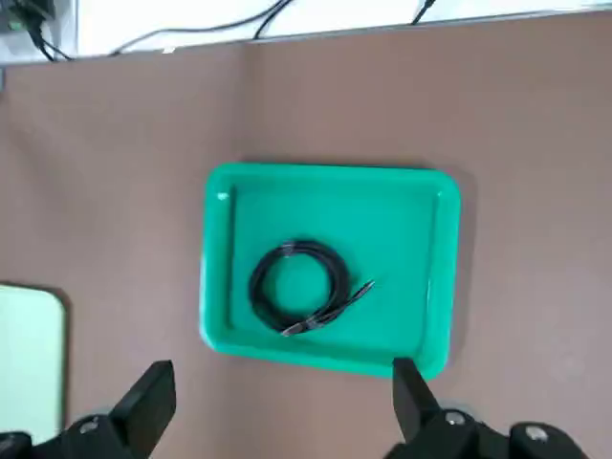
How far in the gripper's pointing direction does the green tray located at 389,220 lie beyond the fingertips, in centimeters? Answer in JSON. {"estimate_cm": 33.8}
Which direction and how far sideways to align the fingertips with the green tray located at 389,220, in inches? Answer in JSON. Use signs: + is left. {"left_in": -4.6}
